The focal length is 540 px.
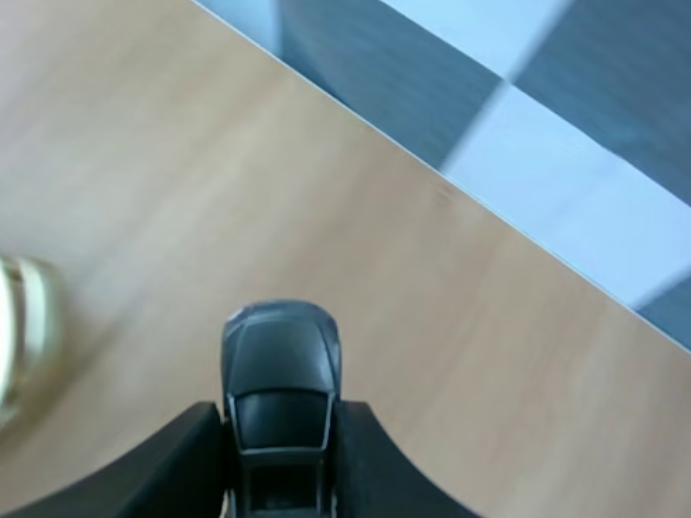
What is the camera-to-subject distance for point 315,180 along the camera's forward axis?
0.348 meters

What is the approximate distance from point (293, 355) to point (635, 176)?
26.7 centimetres

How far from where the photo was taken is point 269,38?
37.5cm

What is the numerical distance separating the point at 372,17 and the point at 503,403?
9.52 inches

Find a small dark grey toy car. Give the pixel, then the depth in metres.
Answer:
[279,429], 0.106 metres

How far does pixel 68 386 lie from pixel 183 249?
97 mm

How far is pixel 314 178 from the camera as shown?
34.8 centimetres

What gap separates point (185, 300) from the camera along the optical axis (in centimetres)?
31.0

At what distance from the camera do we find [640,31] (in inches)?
9.89

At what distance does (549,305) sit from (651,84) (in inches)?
5.68

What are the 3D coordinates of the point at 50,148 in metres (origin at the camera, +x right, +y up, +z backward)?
(-0.178, 0.067, -0.325)

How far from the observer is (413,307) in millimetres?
333

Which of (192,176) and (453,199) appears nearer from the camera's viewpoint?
(192,176)

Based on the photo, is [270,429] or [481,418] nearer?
[270,429]

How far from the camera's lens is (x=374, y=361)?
31.8 centimetres

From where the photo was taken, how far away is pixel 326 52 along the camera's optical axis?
1.153 ft

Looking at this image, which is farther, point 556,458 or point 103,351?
point 556,458

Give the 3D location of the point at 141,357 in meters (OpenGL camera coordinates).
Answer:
(-0.113, -0.055, -0.296)
